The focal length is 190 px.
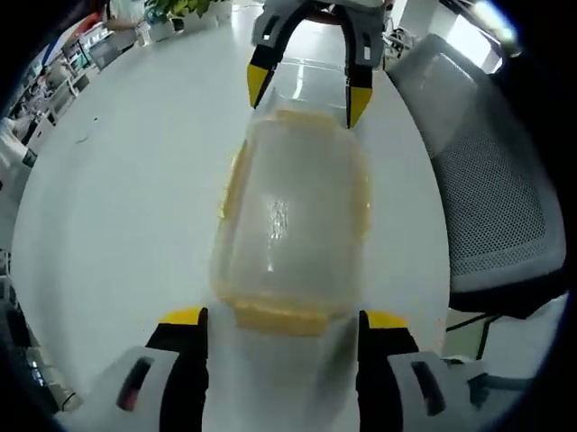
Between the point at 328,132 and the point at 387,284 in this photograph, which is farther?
the point at 328,132

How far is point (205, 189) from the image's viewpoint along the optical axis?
15.7cm

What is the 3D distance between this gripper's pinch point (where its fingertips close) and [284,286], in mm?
12

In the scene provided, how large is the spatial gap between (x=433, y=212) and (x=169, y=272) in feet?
0.876

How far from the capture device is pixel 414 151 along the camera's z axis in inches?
7.56

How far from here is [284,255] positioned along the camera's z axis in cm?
14.4

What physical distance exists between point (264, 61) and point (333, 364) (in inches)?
10.45

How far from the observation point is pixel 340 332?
127 millimetres

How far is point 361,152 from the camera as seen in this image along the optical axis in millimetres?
181

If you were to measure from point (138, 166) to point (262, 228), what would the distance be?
16.7cm

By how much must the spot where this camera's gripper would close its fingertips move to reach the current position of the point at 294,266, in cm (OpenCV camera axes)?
(0.8, -1.7, 1.7)

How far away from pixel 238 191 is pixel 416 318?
7.94 inches

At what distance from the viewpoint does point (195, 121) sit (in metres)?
0.184

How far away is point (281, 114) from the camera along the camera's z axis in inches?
7.50

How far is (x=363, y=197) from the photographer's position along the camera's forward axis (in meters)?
0.163

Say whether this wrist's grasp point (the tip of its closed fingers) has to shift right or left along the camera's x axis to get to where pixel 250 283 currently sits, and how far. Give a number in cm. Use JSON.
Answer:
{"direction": "left", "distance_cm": 2.5}

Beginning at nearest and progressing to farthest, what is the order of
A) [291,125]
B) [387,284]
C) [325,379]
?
[325,379]
[387,284]
[291,125]

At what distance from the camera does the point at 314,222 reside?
153mm

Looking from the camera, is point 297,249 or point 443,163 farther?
point 443,163

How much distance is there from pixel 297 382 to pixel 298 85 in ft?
1.101

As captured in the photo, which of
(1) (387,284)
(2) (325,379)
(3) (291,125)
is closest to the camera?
(2) (325,379)

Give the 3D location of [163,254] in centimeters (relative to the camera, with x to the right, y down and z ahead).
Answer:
(-10.5, 2.7, 13.7)

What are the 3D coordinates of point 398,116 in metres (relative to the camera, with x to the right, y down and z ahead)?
(0.163, -0.156, 0.213)

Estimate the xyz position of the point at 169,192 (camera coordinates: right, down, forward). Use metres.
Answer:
(-0.110, -0.029, 0.155)

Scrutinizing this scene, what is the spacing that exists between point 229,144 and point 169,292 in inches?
5.84

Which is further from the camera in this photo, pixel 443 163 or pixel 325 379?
pixel 443 163

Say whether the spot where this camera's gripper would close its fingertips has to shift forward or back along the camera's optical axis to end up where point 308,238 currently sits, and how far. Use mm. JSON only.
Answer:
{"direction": "forward", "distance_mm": 24}
